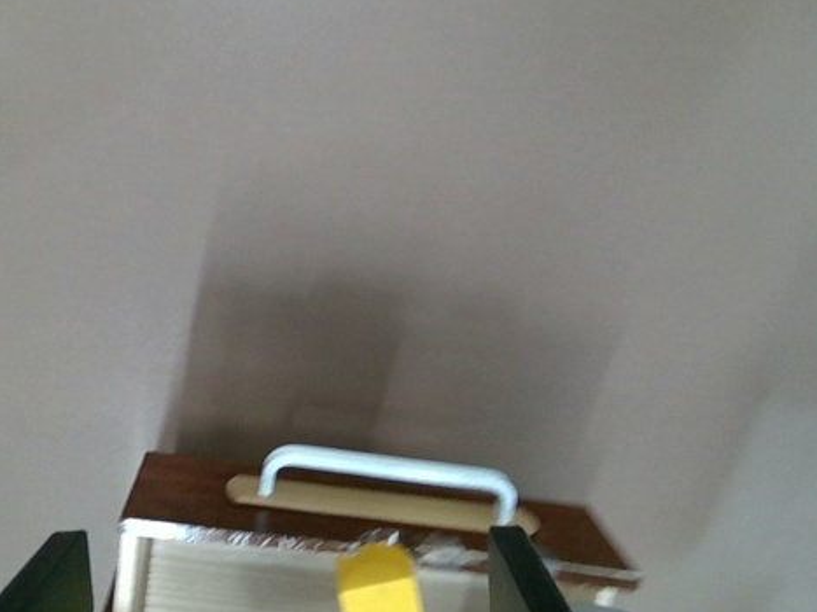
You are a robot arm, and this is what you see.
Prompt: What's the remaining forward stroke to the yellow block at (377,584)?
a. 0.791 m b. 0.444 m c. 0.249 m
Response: c

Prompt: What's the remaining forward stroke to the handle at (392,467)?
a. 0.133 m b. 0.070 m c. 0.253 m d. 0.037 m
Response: c

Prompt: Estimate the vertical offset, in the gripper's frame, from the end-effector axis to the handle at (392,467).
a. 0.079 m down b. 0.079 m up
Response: a

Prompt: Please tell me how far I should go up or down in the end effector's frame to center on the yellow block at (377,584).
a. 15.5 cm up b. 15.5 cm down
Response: b

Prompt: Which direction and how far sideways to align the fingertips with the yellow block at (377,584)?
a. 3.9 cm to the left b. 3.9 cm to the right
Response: b

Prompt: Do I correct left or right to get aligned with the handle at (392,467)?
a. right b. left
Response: a

